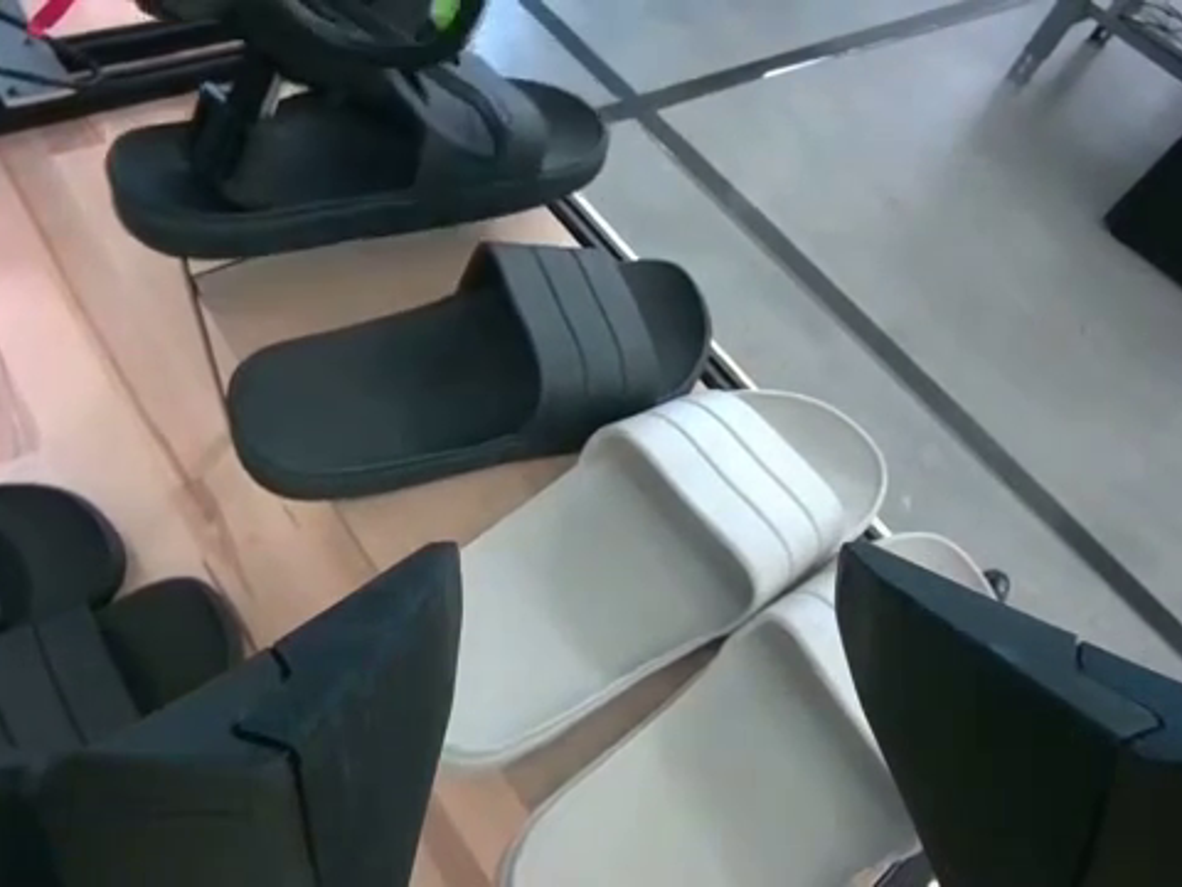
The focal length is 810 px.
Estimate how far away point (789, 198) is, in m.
2.152
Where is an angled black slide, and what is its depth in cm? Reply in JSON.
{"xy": [60, 681], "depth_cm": 37.8}
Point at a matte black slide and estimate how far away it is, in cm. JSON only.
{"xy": [481, 126], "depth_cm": 39.4}
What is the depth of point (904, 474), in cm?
171.5
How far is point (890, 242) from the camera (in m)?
2.127
